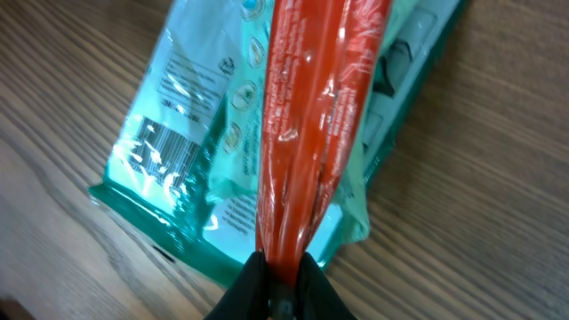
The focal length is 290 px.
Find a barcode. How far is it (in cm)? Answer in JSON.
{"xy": [164, 152], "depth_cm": 15.6}
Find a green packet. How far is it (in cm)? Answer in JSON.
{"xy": [151, 190], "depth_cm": 16.0}
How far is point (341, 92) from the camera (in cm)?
8.1
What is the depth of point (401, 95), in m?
0.128
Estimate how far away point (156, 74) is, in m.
0.153
